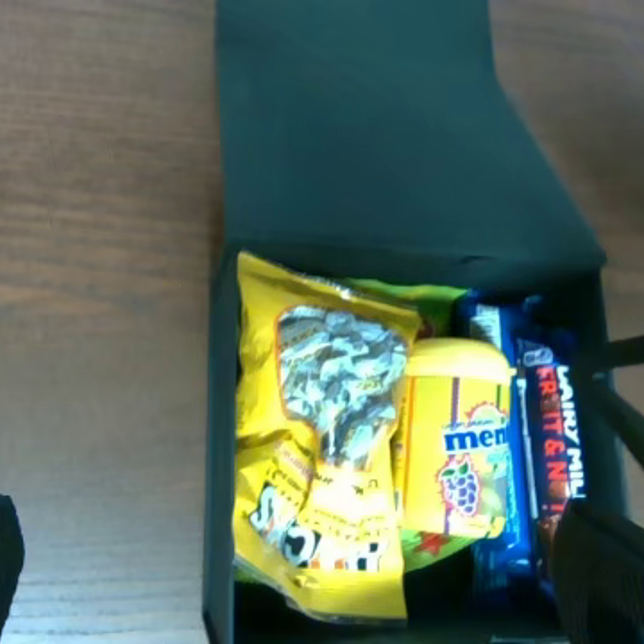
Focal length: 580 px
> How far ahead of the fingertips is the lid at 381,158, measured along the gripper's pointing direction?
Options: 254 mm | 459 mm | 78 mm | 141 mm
254 mm
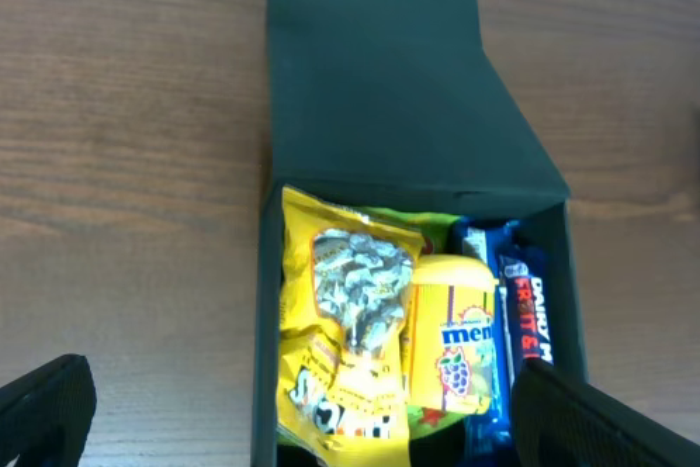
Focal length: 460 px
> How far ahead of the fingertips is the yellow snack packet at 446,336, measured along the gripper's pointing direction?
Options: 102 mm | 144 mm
144 mm
